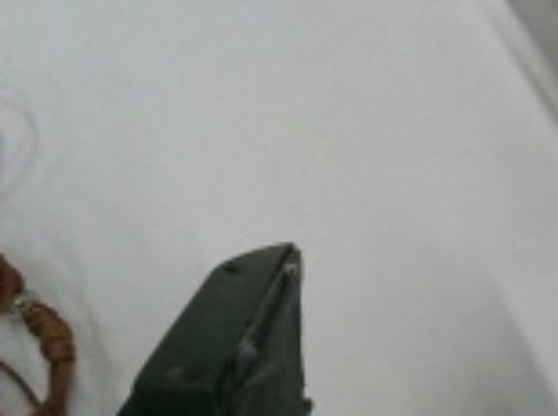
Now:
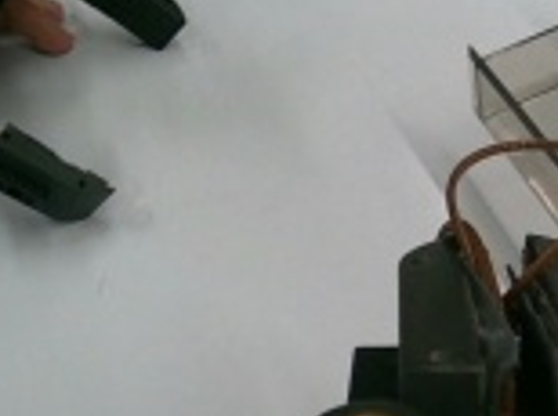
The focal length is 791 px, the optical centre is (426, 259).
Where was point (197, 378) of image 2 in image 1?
[28, 16]
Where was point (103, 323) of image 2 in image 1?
out of view
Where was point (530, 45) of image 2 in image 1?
out of view
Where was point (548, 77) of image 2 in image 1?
out of view
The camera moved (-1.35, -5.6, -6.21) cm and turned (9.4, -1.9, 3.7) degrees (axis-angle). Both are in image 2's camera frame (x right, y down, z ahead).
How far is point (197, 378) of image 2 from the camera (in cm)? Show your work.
Same point in image 1: (28, 16)
Lens distortion: small
Without the rotation = (28, 16) rotated by (-9.4, 1.9, -3.7) degrees = (63, 179)
Disparity in y = 179 − 378 = -199 px
Pixels from centre = 179 − 259 = -80 px
Depth = (focal length × move down − pixels from centre × move ahead) ÷ disparity = (791 × (-5.6) − (-80) × (-6.21)) ÷ (-199) = (-4429.6 − 496.8) ÷ (-199) = -4926.4 ÷ (-199) = 24.8 cm
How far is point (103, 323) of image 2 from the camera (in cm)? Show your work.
Same point in image 1: out of view, so can't triangulate
Depth by eye ≈ 25.6 cm
